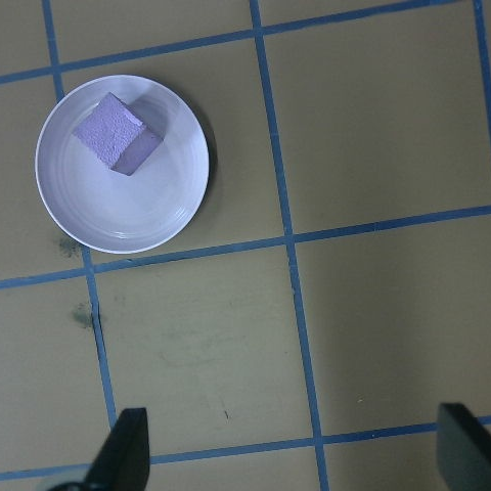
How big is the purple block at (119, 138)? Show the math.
Physical size ≈ 7.5 cm
Edges: (92, 112), (143, 161)
Apparent size = sqrt((143 - 92)^2 + (161 - 112)^2) = 71 px
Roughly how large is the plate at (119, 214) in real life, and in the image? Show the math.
Physical size ≈ 19.8 cm
Edges: (121, 75), (121, 253)
Apparent size = 253 - 75 = 178 px
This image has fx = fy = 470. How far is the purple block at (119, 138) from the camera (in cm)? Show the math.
Distance from the camera = focal length * physical size / apparent size = 470 * 7.5 / 71 = 49.6 cm
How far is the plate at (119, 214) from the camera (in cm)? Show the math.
Distance from the camera = focal length * physical size / apparent size = 470 * 19.8 / 178 = 52.3 cm
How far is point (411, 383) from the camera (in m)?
0.540
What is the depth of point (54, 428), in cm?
57.3
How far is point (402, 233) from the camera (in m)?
0.533
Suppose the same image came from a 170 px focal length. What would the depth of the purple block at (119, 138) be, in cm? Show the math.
Distance from the camera = focal length * physical size / apparent size = 170 * 7.5 / 71 = 18.0 cm
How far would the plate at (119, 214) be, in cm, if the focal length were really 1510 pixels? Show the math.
Distance from the camera = focal length * physical size / apparent size = 1510 * 19.8 / 178 = 168.0 cm
